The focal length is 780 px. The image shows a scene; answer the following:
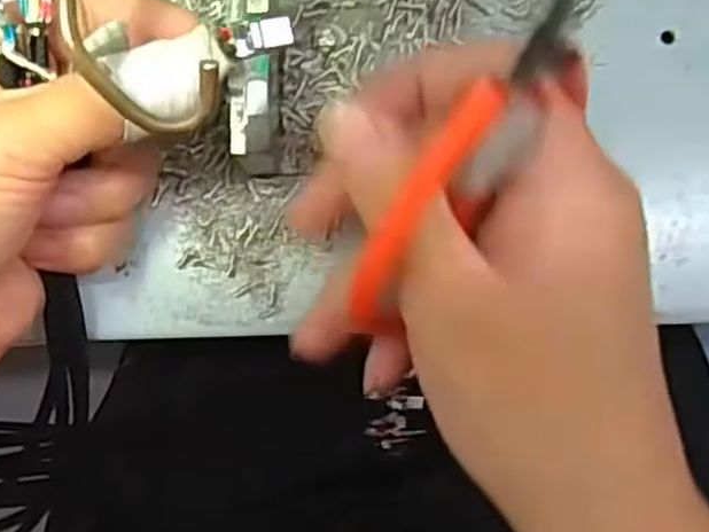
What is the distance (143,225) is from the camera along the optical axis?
23.2 cm

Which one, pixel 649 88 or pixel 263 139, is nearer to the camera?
pixel 263 139

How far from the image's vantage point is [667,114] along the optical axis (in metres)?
0.235

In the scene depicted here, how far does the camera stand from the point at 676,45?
0.775 ft

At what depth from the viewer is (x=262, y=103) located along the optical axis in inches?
7.46

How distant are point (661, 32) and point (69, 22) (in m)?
0.170

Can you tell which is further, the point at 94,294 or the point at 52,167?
the point at 94,294

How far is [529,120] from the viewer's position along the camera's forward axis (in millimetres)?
166

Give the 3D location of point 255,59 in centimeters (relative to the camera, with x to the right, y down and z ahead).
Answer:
(-2.5, -5.1, 19.1)

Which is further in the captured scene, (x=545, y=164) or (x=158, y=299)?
(x=158, y=299)

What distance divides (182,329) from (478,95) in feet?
0.405

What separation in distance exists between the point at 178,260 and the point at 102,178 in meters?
0.044

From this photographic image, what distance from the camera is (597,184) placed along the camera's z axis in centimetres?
16.6

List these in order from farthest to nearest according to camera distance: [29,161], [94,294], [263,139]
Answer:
[94,294] > [263,139] > [29,161]

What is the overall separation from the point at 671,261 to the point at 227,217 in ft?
0.422

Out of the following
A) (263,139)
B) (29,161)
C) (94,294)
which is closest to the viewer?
(29,161)

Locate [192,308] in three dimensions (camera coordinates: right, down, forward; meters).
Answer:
(-0.049, 0.013, 0.232)

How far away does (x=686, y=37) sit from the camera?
237 mm

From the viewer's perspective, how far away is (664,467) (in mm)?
189

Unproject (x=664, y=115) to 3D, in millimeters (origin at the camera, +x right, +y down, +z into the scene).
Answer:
(89, -44, 235)

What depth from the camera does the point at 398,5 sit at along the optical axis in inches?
9.20

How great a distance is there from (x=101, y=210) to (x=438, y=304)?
3.63 inches
